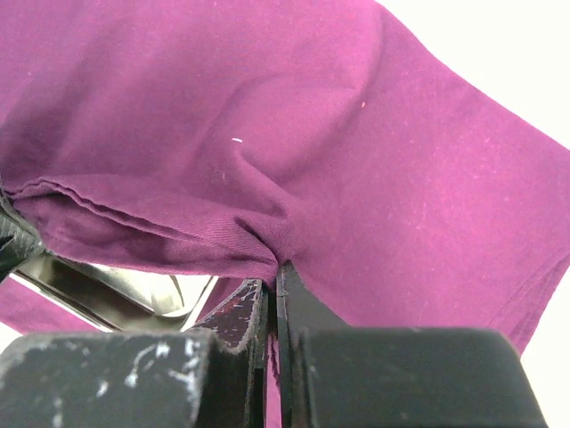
Q1. Tell me how far into the scene the spot at pixel [205, 22] sits, measured from the camera.
A1. Around 236 millimetres.

Q2. The spot at pixel [224, 56] is how far from the camera?
A2. I'd estimate 236 millimetres.

Q3. What is the distance between the camera and the spot at pixel [567, 283]?
A3. 263 millimetres, roughly.

Q4. Relative to the camera, is the spot at pixel [117, 259] farther off than the spot at pixel [125, 318]? Return a boolean.
A4. False

Q5. Determine whether the spot at pixel [109, 136] is located at a distance greater than 170 millimetres from the camera. Return a boolean.
A5. True

Q6. please estimate depth for the spot at pixel [443, 309]
A6. Close to 250 millimetres.

